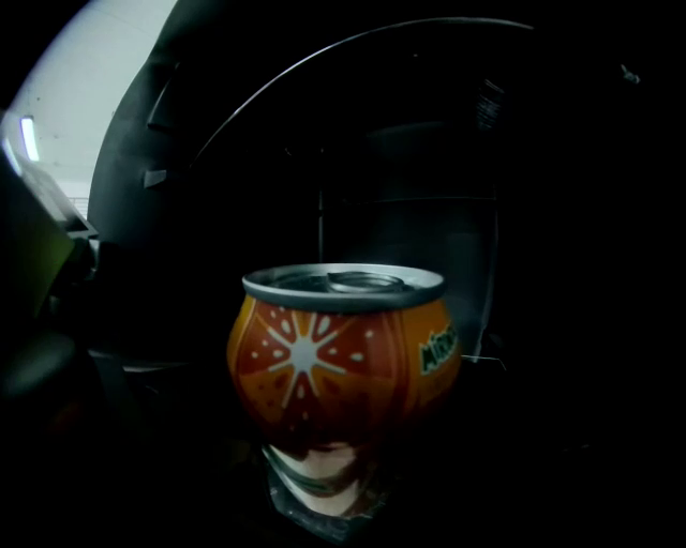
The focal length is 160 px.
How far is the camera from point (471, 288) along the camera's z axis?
7.44 inches

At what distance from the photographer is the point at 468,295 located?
0.191m

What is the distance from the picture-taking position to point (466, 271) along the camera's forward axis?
0.190 meters

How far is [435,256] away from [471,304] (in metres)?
0.086

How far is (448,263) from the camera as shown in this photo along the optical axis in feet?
0.659

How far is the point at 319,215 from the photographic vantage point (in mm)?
293

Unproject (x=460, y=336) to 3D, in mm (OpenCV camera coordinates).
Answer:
(172, 94, 199)

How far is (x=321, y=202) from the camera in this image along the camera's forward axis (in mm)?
289

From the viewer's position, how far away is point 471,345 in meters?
0.190

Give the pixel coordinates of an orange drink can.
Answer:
(344, 353)

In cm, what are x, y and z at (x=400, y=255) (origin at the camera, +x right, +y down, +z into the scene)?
(8.5, -2.7, 23.2)

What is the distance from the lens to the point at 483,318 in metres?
0.181
